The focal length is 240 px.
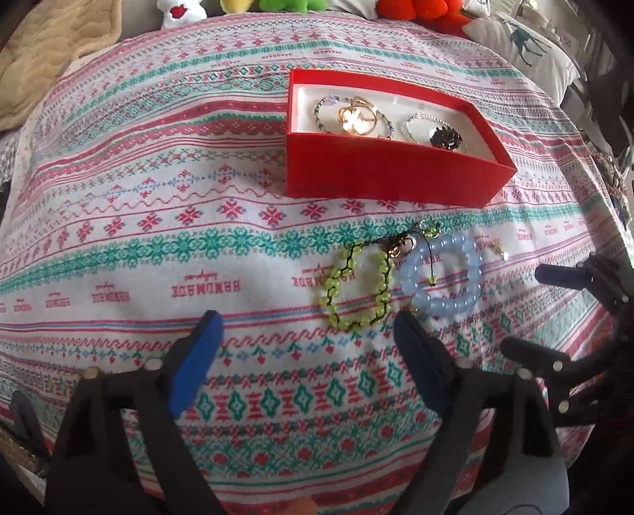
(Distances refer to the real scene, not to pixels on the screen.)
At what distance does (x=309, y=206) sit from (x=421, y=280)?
0.09 meters

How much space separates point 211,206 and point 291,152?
0.199 feet

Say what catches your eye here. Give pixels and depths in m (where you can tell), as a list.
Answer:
- beige blanket (47, 52)
- pale blue bead bracelet (436, 309)
- open red box (396, 178): 0.151 m
- green bead bracelet (333, 285)
- deer-print pillow (527, 43)

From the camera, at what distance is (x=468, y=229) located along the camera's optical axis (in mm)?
167

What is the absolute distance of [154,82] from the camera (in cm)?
22.8

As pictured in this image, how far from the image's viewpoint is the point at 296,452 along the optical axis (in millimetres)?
92

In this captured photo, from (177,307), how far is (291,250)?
0.08m

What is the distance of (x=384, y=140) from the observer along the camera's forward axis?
12.2 cm

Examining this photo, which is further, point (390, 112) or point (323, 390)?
point (390, 112)

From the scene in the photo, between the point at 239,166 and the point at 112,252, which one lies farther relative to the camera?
the point at 239,166

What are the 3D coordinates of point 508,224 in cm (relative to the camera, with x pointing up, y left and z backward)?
(2.5, -19.1, -17.2)

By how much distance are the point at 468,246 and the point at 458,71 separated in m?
0.38

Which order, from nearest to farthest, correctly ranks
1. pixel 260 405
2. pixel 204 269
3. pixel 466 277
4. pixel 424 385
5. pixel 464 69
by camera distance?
pixel 424 385 < pixel 260 405 < pixel 204 269 < pixel 466 277 < pixel 464 69

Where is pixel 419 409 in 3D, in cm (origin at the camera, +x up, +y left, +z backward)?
(-9.0, -6.4, -10.6)

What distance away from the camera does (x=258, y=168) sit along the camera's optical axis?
0.560 feet

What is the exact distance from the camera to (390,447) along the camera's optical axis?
0.09 m

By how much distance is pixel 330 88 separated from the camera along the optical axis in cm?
16.8

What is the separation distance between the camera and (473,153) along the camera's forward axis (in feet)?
0.52
